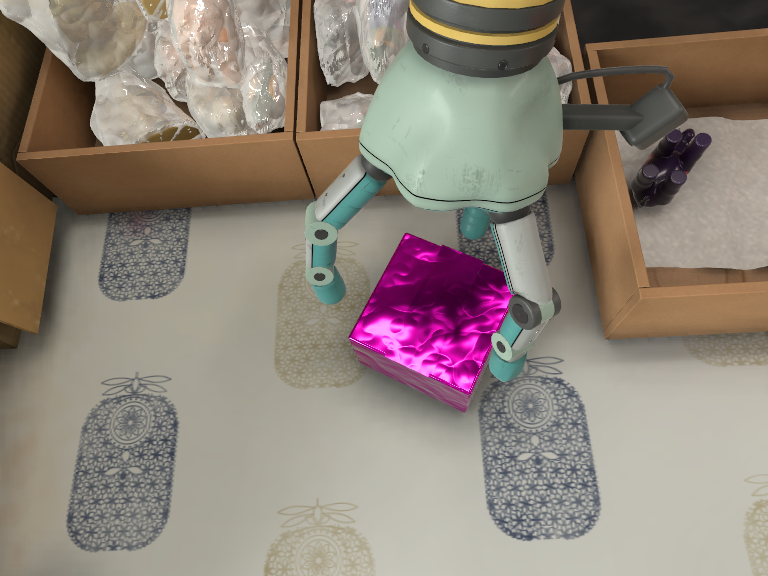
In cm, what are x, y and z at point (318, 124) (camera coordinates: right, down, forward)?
(-5.3, -13.2, 46.1)

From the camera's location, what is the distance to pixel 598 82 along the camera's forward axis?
15.79 inches

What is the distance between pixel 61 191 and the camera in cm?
45.8

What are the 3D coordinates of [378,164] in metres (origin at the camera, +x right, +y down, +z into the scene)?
(-0.003, -0.056, 0.261)

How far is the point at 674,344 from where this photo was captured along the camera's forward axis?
40.5cm

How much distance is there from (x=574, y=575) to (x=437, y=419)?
0.127 m

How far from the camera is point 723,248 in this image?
41.8 centimetres

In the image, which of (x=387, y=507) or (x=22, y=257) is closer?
(x=387, y=507)

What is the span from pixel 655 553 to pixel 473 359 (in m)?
0.166

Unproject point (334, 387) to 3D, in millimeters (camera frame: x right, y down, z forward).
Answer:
(-36, 72, 415)

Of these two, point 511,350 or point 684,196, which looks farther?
point 684,196

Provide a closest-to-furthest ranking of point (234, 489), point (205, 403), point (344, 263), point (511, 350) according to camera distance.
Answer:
point (511, 350), point (234, 489), point (205, 403), point (344, 263)

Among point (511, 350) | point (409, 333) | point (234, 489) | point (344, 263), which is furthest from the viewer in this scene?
point (344, 263)

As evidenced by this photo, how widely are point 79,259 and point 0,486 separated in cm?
18.0

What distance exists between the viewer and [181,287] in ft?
1.500

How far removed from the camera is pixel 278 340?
0.432 m

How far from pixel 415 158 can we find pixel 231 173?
24.5 centimetres

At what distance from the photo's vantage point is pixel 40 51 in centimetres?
48.7

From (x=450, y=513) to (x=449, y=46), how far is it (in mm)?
289

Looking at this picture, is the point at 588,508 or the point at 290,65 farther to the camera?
the point at 290,65

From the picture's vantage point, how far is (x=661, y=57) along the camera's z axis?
0.421 meters

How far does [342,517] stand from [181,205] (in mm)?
283

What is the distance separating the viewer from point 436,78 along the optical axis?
0.223m
